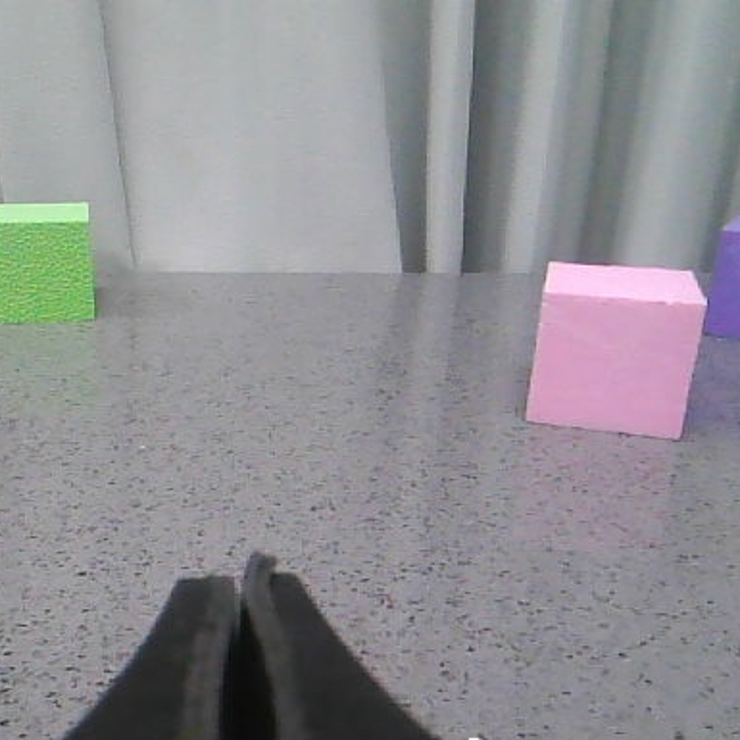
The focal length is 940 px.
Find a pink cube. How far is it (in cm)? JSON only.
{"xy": [616, 346], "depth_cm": 39.6}
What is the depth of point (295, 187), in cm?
67.1
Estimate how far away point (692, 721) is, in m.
0.241
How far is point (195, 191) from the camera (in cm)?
67.9
